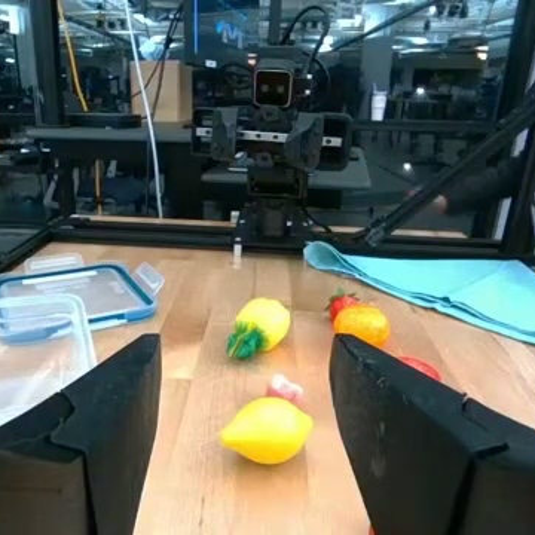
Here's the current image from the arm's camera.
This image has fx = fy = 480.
* **the orange toy fruit @ (360, 321) camera range (cm):** 47
* **the lemon @ (265, 433) from gripper fingertips (cm):** 22
* **the orange toy fruit @ (360, 321) lateral offset (cm; use signs: + is left):** -14
